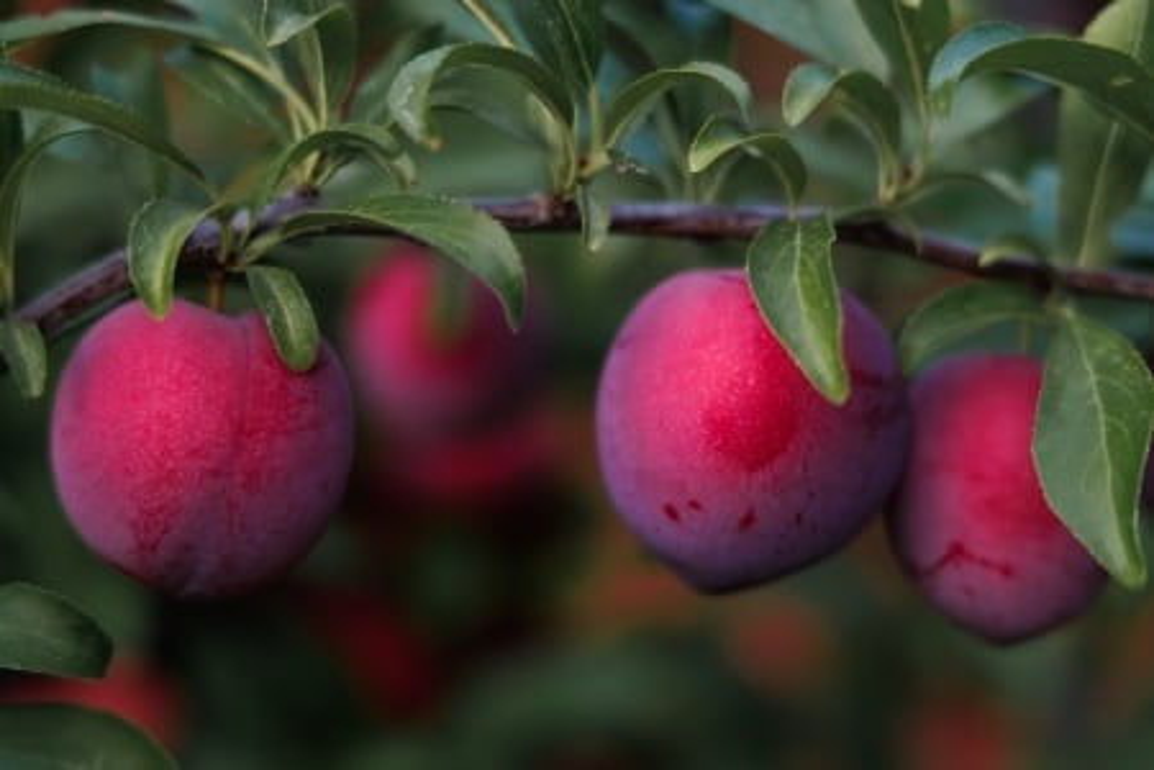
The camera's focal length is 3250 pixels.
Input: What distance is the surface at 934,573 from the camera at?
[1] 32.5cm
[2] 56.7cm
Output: 2
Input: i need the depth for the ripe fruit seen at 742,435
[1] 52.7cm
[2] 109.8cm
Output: 1
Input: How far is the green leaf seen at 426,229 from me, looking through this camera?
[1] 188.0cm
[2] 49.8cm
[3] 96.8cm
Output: 2
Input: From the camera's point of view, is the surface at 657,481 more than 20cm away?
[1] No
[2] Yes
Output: 2
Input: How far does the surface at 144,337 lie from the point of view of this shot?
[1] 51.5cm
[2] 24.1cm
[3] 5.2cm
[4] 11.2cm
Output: 1
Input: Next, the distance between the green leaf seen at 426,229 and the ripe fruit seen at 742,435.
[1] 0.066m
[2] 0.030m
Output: 1
